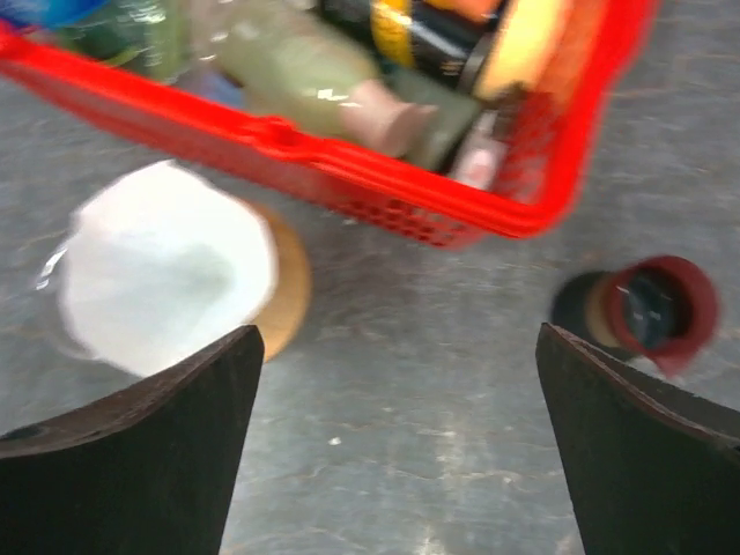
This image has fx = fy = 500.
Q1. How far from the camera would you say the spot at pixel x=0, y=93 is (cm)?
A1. 52.8 centimeters

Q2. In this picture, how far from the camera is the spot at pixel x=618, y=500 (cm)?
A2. 9.1 centimeters

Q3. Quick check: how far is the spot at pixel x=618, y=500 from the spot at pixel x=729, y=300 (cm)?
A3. 46.4 centimeters

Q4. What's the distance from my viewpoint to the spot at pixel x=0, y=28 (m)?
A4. 0.261 meters

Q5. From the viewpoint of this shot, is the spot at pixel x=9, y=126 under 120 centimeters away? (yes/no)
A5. Yes

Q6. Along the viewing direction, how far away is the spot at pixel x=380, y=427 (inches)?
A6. 17.8 inches

